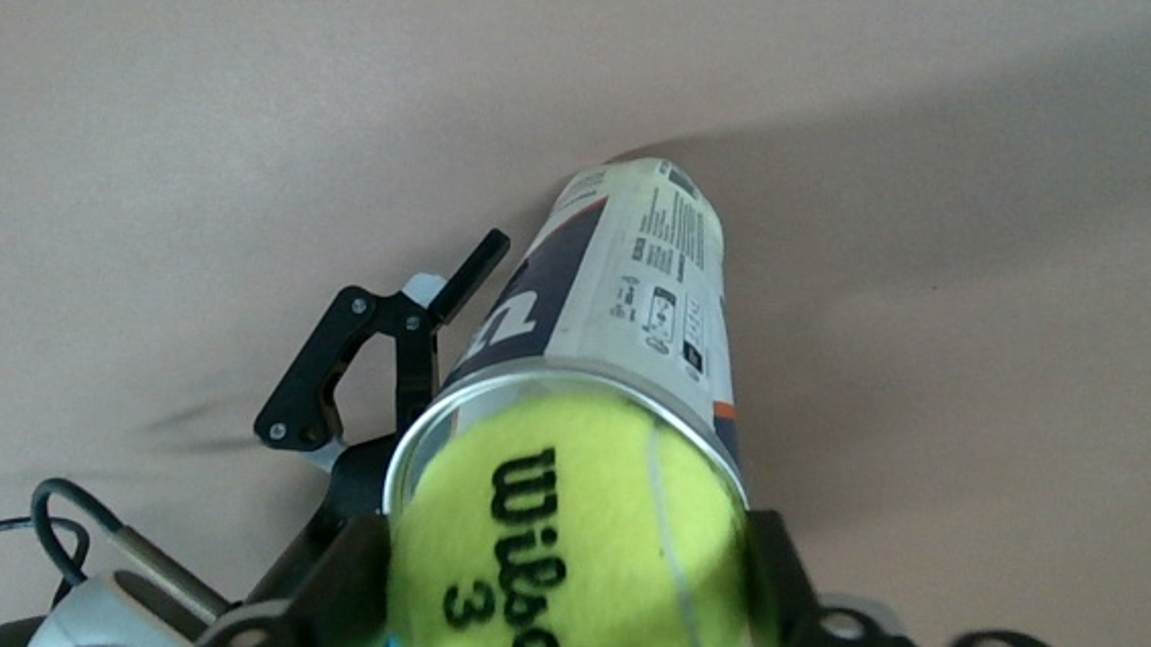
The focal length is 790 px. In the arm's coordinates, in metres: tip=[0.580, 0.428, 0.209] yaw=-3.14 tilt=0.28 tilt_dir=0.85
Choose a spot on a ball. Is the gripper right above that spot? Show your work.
Ball: pixel (574, 576)
Where the gripper would land: (566, 540)
Gap right in the picture ~ 0.009 m
Gap up in the picture ~ 0.019 m (measured parallel to the ground, though from here the point appears below the landing spot)
Picture right, in the arm's axes = (cos(yaw), sin(yaw)) = (cos(-3.14), sin(-3.14)) = (-1.000, -0.002)
Picture up, in the arm's axes = (-sin(yaw), cos(yaw)) = (0.002, -1.000)
Move = gap right * picture right + gap up * picture up = 0.009 * (-1.000, -0.002) + 0.019 * (0.002, -1.000) = (-0.009, -0.019) m
Target = tip + move = (0.580, 0.428) + (-0.009, -0.019) = (0.571, 0.409) m
Distance to move = sqrt((-0.009)**2 + (-0.019)**2) = 0.021 m
Lined up (within 0.02 m)? 0.021 >= 0.02, so no
